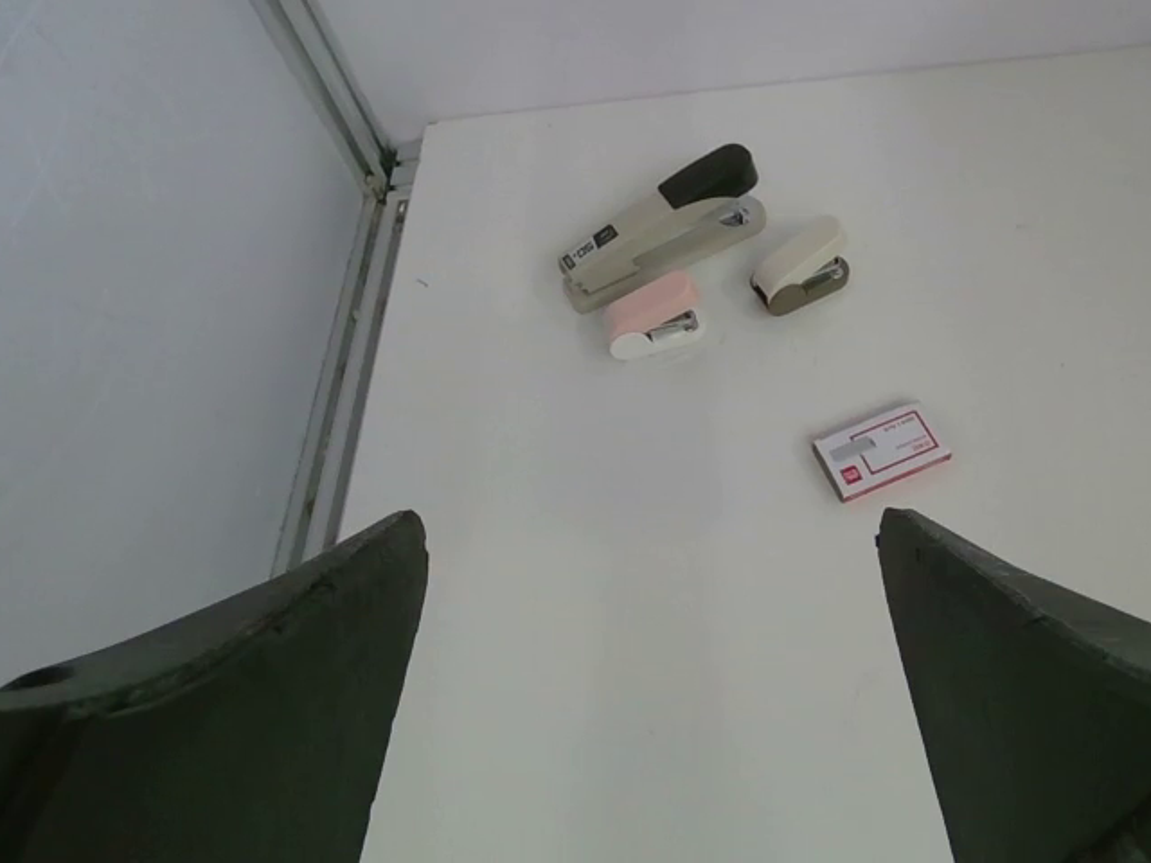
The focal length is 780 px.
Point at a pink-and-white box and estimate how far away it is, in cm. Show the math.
Pixel: (887, 448)
Edges: (827, 472), (930, 429)
Size in pixels = sqrt((930 - 827)^2 + (472 - 429)^2) = 112 px
Real size ≈ 6.5 cm
Distance from the camera = focal length * real size / size in pixels = 780 * 6.5 / 112 = 45.3 cm
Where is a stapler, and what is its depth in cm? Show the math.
Pixel: (702, 214)
Edges: (564, 277), (755, 181)
Size in pixels = sqrt((755 - 564)^2 + (277 - 181)^2) = 214 px
Real size ≈ 14.3 cm
Distance from the camera = focal length * real size / size in pixels = 780 * 14.3 / 214 = 52.1 cm
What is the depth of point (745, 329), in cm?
50.9
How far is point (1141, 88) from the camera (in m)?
0.578
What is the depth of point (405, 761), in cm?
39.8
